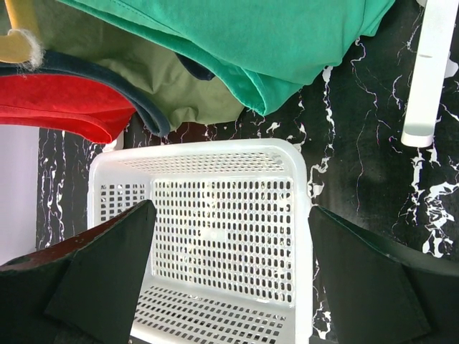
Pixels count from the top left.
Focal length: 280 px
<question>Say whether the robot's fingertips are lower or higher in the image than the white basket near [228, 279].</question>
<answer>Higher.</answer>
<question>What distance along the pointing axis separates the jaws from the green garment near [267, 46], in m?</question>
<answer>0.143 m.</answer>
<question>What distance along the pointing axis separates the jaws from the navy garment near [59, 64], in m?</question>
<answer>0.167 m.</answer>
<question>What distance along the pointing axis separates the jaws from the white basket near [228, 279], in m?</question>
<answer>0.076 m.</answer>
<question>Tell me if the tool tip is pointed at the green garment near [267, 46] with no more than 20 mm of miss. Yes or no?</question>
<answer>No.</answer>
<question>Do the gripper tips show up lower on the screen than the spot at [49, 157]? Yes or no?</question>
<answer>Yes.</answer>
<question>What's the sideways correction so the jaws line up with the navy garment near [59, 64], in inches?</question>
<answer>6.3 in left.</answer>
